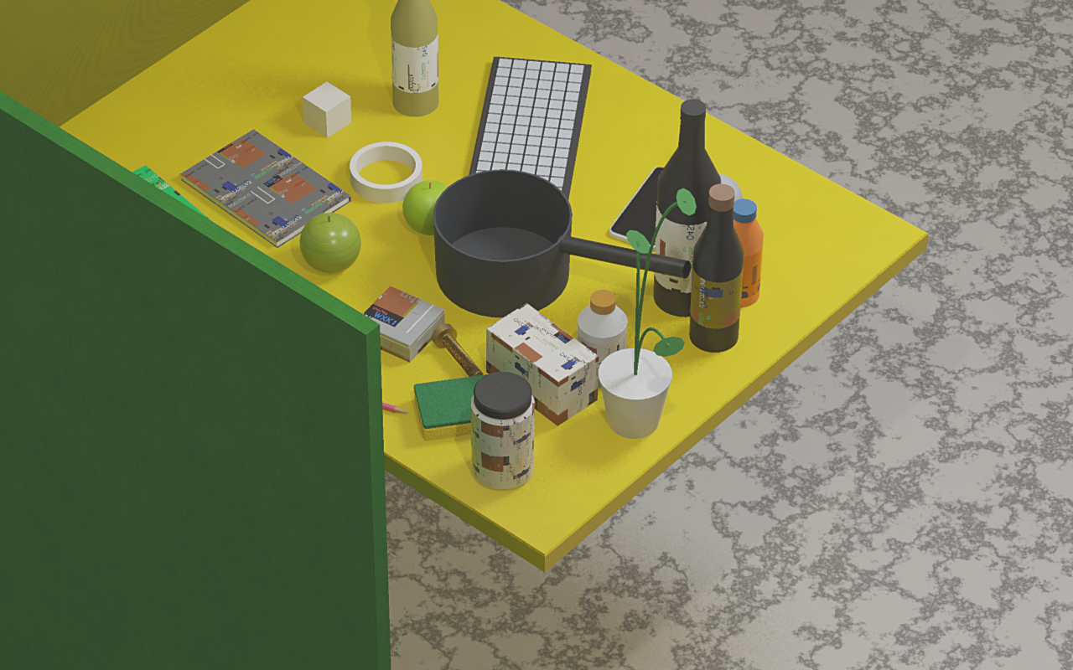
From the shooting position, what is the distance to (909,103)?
18.624 feet

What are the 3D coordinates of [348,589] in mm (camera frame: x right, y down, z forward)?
(-200, 271, 3753)

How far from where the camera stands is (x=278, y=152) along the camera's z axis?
177.16 inches

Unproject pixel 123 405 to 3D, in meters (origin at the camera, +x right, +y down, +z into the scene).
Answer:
(-0.454, 0.078, 3.872)

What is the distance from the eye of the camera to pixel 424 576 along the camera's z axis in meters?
4.92

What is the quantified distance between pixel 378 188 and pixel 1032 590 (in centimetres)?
114.5

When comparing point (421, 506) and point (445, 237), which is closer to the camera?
point (445, 237)

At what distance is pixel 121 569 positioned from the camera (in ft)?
13.40

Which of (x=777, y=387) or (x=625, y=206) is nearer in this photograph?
(x=625, y=206)

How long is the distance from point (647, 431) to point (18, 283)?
765mm

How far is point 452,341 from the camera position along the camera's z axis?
13.875ft

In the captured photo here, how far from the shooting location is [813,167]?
5.56 meters

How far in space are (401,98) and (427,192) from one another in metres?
0.23

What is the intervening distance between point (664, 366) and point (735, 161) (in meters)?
0.48

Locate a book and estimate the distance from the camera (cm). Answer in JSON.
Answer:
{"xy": [264, 188], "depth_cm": 444.9}

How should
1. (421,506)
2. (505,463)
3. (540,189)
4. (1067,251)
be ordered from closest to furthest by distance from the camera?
(505,463), (540,189), (421,506), (1067,251)

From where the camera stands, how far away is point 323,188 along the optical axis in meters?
4.45

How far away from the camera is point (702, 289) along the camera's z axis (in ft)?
13.74
